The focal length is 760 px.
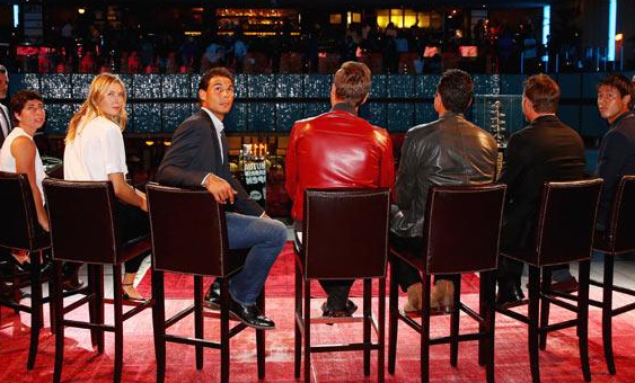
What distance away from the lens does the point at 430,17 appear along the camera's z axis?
19.4m

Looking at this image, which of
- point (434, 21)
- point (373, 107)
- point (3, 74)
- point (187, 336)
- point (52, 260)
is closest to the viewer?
point (52, 260)

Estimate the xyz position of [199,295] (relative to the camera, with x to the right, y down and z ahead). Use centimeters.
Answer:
(-52, 46, 334)

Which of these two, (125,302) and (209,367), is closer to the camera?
(209,367)

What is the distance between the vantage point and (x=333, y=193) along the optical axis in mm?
2830

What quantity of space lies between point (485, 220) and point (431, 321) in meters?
1.20

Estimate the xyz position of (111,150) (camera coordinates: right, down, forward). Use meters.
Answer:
(-0.94, -0.19, 3.44)

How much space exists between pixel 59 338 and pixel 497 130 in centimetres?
456

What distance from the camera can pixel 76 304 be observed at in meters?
3.48

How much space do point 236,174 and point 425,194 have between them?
3.38 meters

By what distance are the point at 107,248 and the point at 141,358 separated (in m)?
0.66

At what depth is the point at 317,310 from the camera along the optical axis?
4.24 m

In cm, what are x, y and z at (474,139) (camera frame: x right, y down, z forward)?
(74, -25, 360)

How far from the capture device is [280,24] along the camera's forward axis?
18458 mm

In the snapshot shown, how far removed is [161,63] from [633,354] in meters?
10.8

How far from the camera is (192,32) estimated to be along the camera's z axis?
18530 mm

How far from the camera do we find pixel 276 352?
362 centimetres

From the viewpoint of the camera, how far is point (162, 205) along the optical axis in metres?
2.92

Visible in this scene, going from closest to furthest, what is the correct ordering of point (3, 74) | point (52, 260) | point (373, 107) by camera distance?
1. point (52, 260)
2. point (3, 74)
3. point (373, 107)

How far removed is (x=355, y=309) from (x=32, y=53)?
1068 cm

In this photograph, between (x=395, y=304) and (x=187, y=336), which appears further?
(x=187, y=336)

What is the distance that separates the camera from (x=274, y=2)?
1749 centimetres
